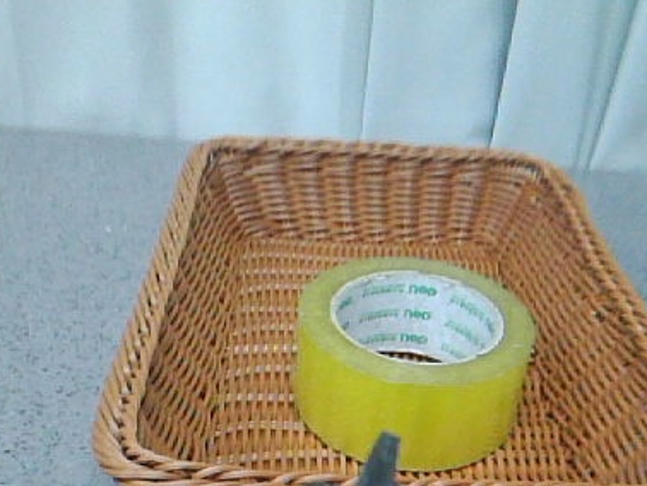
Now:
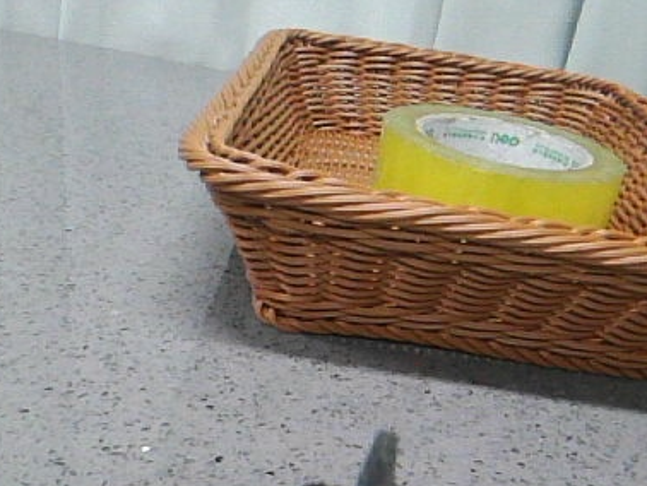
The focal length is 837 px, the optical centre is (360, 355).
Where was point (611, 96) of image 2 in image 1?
[536, 175]
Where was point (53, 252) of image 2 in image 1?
out of view
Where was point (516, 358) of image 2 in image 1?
out of view
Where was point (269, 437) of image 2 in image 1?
out of view
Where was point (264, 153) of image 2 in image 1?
[189, 337]
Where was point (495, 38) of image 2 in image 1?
[425, 81]
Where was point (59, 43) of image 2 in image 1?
out of view
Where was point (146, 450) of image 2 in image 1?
out of view
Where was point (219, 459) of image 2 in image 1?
out of view
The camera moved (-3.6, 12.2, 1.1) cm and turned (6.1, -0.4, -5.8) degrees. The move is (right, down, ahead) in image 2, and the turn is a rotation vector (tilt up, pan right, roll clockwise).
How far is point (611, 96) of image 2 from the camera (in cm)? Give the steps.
Match in image 1: (536, 175)
Lens distortion: small
With the camera's turn undone = (536, 175) rotated by (-6.1, 0.4, 5.8) degrees = (552, 285)
Shift in y = 285 - 96 = 189 px
Pixels from centre = 285 - 355 = -70 px
Depth = (focal length * move down - pixels from centre * move ahead) / shift = (837 * 12.2 - (-70) * 1.1) / 189 = (10211.4 - (-77)) / 189 = 10288.4 / 189 = 54.4 cm
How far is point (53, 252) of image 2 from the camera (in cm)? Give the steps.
Match in image 1: out of view, so can't triangulate
Depth ~ 34.8 cm
